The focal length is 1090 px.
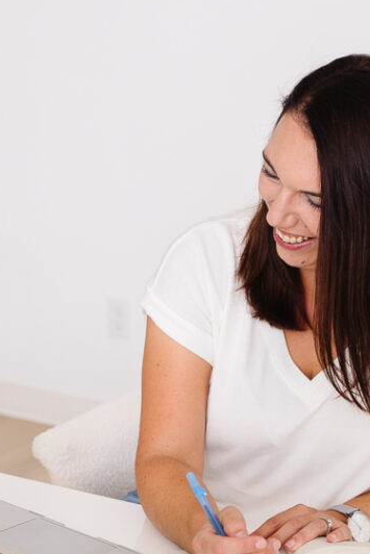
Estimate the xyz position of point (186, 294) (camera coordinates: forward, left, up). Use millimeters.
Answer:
(1576, -2, -25)

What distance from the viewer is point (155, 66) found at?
3.26 m

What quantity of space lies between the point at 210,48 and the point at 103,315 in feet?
2.94

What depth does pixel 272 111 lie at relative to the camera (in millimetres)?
3094

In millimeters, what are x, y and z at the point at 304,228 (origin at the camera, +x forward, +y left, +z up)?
(1454, -159, 64)

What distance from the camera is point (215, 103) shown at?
3.19m

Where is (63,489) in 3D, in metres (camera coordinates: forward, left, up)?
(1.41, 0.16, -0.28)

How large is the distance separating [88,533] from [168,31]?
2.20 meters

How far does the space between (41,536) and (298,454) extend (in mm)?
475

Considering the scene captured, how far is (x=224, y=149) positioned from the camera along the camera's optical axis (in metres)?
3.20

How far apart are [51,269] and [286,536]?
7.83 ft

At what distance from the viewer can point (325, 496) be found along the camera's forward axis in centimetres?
159

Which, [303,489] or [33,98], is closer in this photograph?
[303,489]

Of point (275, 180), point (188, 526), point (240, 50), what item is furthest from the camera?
point (240, 50)

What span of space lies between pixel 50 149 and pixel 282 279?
2035 mm

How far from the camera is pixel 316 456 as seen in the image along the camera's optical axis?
5.18 ft

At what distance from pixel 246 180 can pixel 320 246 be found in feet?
5.77

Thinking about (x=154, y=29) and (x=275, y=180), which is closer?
(x=275, y=180)

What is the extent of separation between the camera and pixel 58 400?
11.9 feet

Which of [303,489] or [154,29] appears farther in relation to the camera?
[154,29]

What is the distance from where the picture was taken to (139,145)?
3328 mm

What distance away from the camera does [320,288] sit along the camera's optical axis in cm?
147

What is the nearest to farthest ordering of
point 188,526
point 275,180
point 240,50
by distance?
point 188,526
point 275,180
point 240,50
